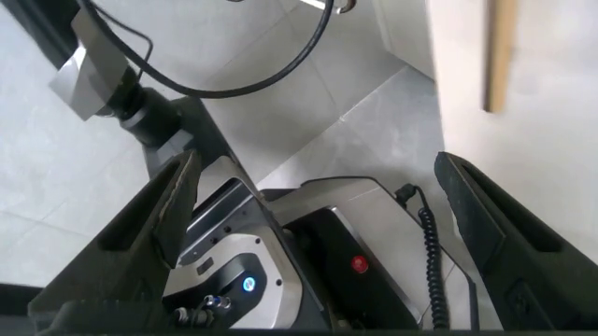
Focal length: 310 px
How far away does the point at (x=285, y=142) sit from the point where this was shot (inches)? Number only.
38.0
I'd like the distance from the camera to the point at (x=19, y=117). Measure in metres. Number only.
0.628
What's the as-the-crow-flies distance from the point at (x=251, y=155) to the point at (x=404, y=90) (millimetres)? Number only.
493
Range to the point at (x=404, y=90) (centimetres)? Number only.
89.7
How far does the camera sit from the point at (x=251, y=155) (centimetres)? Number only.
95.4
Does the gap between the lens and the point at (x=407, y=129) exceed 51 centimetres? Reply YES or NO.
YES
